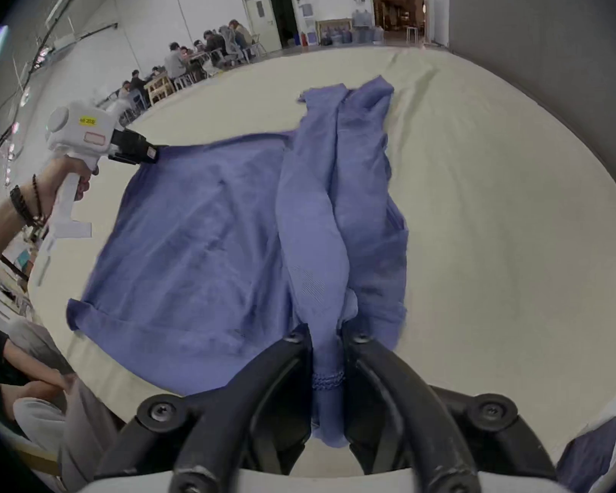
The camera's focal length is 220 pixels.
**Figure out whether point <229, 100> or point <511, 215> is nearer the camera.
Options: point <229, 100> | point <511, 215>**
point <511, 215>

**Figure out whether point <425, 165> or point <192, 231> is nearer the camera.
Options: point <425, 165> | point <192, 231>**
point <192, 231>

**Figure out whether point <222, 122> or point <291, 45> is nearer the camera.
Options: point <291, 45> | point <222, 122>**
point <222, 122>

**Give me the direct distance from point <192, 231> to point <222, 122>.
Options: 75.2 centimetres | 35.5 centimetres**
35.5 centimetres

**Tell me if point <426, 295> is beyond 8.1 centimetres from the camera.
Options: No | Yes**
Yes

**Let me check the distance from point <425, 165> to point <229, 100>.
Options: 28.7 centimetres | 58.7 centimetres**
58.7 centimetres

